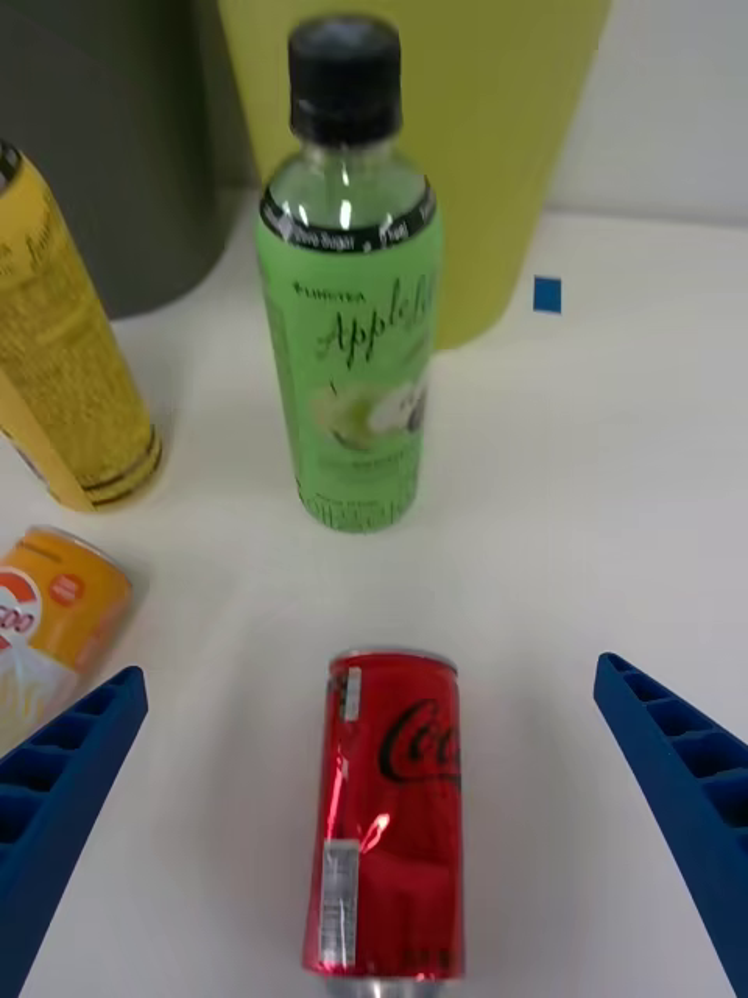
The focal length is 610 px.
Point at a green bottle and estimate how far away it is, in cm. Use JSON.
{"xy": [351, 343], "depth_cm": 20.7}
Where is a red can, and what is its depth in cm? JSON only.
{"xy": [390, 813], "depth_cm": 19.1}
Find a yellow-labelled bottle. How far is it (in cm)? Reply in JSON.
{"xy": [63, 359], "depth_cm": 24.4}
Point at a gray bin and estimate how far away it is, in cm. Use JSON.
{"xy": [109, 142], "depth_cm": 31.3}
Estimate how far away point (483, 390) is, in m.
0.36
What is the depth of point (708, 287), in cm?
41.4
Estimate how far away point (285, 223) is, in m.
0.18
